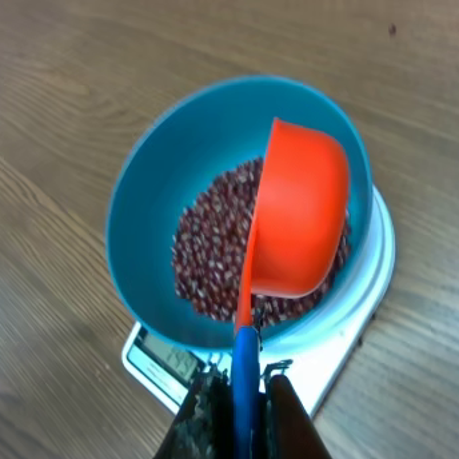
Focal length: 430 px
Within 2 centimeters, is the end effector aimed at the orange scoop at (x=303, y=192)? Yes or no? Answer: no
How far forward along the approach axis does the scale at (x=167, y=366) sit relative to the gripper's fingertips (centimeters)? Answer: 18.9
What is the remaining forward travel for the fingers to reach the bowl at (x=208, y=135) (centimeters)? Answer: 23.2
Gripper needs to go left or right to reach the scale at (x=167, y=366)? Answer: left
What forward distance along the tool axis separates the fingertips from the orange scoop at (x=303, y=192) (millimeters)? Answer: 52
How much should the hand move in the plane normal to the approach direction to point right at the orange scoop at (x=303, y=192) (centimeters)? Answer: 1.4 to the right; 2.9 up
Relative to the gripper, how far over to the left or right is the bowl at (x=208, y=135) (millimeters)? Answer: 35 to the left
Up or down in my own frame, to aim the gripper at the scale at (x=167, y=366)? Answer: down
